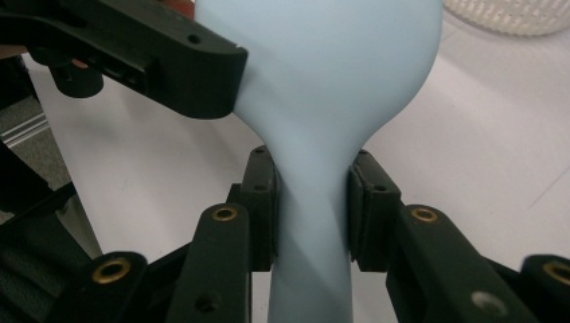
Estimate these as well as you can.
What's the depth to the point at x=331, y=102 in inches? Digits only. 3.1
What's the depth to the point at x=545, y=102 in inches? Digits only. 7.7
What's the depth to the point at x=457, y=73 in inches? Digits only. 8.4
